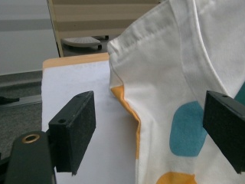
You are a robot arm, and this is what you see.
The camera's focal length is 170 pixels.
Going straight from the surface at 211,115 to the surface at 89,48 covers two hundred one centimetres.
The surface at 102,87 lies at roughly thirty-eight centimetres from the camera.
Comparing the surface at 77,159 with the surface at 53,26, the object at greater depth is the surface at 53,26.
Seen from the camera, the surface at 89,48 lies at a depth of one hundred ninety-eight centimetres.
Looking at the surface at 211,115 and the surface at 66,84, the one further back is the surface at 66,84.
